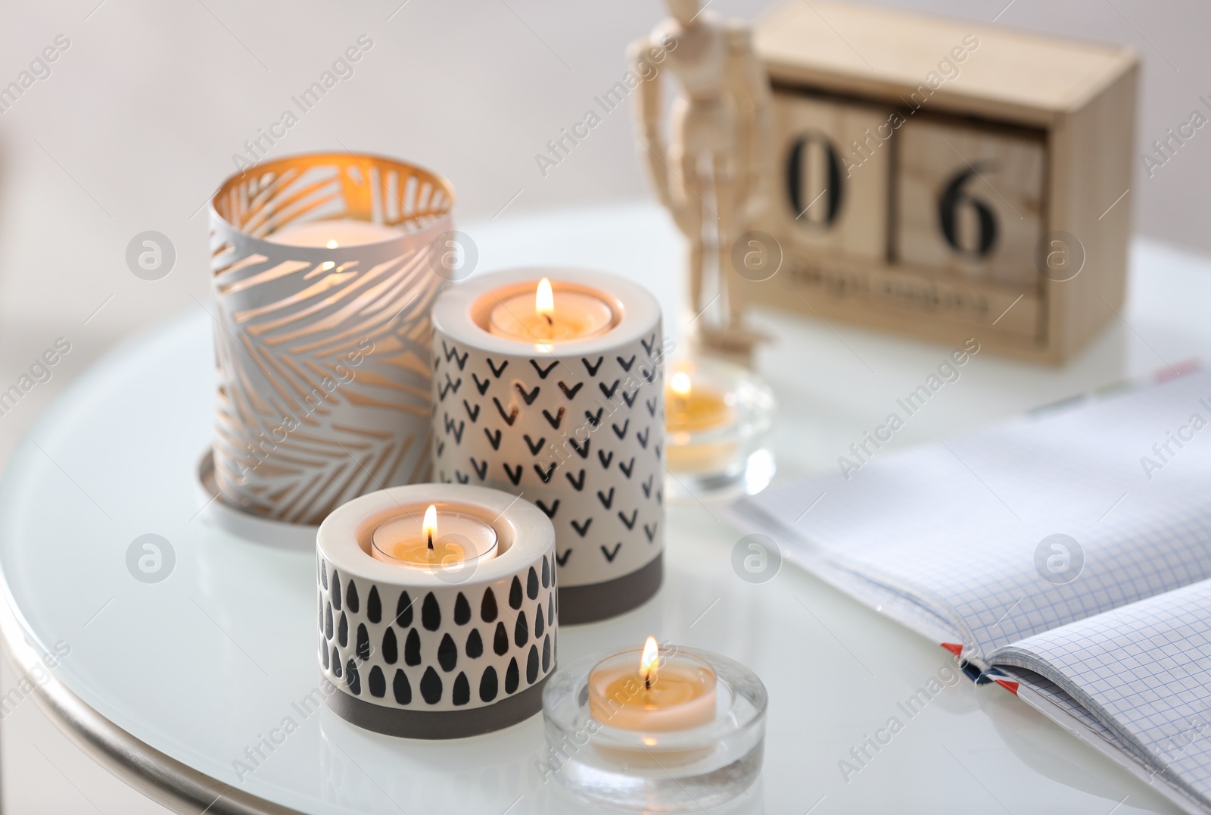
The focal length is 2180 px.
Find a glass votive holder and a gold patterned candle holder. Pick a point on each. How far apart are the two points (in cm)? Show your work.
Glass votive holder: pixel (716, 429), depth ≈ 75.9 cm
Gold patterned candle holder: pixel (324, 331), depth ≈ 68.6 cm
Offset in the image plane ≈ 13.1 cm
Depth offset = 75.9 - 68.6 = 7.3 cm
Total distance = sqrt(offset in the image plane^2 + depth offset^2) = sqrt(13.1^2 + 7.3^2) = 15.0 cm
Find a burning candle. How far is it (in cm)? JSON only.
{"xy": [333, 233], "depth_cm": 72.4}
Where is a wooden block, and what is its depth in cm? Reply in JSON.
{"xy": [831, 175], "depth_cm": 86.8}
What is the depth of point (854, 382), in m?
0.836
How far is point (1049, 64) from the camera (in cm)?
84.1
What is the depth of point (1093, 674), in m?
0.621
